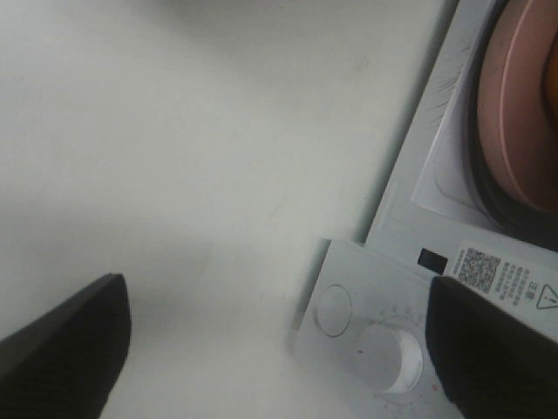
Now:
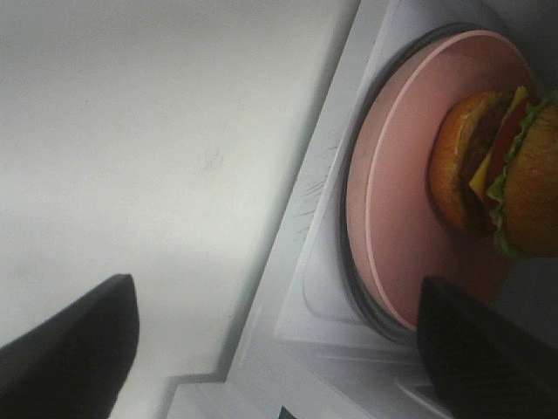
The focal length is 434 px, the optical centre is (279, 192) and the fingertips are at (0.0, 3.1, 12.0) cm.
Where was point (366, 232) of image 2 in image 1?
[500, 110]
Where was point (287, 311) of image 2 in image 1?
[421, 184]
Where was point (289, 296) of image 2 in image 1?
[423, 173]
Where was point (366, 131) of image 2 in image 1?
[502, 26]
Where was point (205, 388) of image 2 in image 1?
[351, 243]
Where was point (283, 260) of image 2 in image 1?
[418, 144]
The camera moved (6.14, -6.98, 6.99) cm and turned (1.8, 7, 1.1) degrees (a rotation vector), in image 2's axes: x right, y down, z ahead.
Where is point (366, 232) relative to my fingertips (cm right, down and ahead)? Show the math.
Same point in image 1: (500, 110)
Lens distortion: small
Corrected for the turn = (500, 110) rotated by (-1.8, -7, -1.1) degrees = (435, 124)
Parallax in y = 124 − 232 = -108 px
Pixels from centre = 124 − 192 = -68 px
Depth = (focal length × move down − pixels from centre × move ahead) ÷ parallax = (434 × (-6.98) − (-68) × 6.99) ÷ (-108) = (-3029.32 − (-475.32)) ÷ (-108) = -2554 ÷ (-108) = 23.6 cm
Right of the camera = (x − centre x) × depth ÷ focal length = (366 − 279) × 23.6 ÷ 434 = 4.7 cm
Down from the camera = (y − centre y) × depth ÷ focal length = (232 − 192) × 23.6 ÷ 434 = 2.2 cm
Offset = (right, down, depth) − fingertips = (4.7, 2.2, 23.6) − (0.0, 3.1, 12.0) = (4.7, -0.9, 11.6) cm
Between the fingers? no
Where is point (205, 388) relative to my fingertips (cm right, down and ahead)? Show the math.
Same point in image 1: (351, 243)
Lens distortion: small
Corrected for the turn = (351, 243) rotated by (-1.8, -7, -1.1) degrees = (299, 255)
Parallax in y = 255 − 388 = -133 px
Pixels from centre = 255 − 192 = 63 px
Depth = (focal length × move down − pixels from centre × move ahead) ÷ parallax = (434 × (-6.98) − 63 × 6.99) ÷ (-133) = (-3029.32 − 440.37) ÷ (-133) = -3469.69 ÷ (-133) = 26.1 cm
Right of the camera ≈ -4.4 cm
Down from the camera ≈ 11.6 cm
Offset = (right, down, depth) − fingertips = (-4.4, 11.6, 26.1) − (0.0, 3.1, 12.0) = (-4.4, 8.5, 14.1) cm
Between the fingers? no
